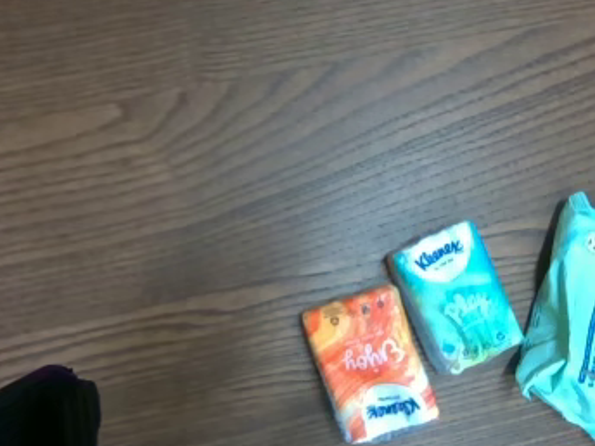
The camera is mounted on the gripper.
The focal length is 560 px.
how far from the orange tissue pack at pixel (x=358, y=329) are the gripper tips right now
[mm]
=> 200mm
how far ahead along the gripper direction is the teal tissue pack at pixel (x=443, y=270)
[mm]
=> 185mm
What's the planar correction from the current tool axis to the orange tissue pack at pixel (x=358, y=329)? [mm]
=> right by 2mm, down by 115mm
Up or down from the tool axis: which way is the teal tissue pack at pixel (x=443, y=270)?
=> down
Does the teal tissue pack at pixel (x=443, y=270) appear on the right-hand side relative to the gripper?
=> yes
